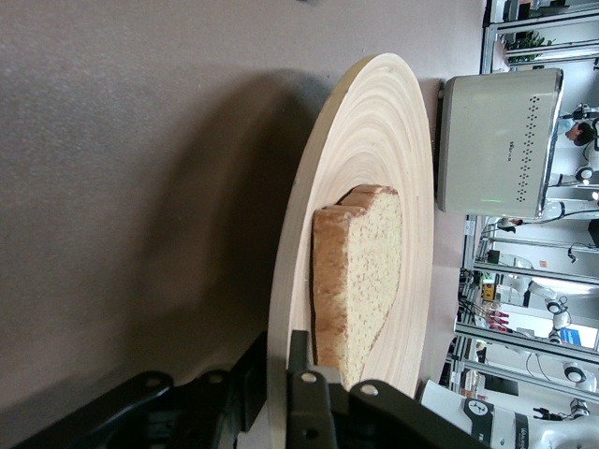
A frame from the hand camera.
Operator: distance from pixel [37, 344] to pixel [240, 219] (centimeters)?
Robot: About 10 cm apart.
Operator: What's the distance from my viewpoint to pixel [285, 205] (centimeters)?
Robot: It's roughly 23 cm from the lens.
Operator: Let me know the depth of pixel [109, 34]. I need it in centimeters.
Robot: About 12 cm.
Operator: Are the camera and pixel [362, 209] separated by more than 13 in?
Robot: no
